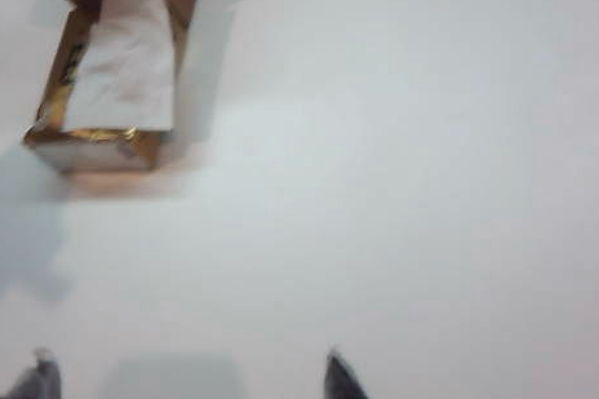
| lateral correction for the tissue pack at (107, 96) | Left |
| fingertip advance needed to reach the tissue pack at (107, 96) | 34 cm |
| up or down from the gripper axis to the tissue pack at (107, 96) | Down |
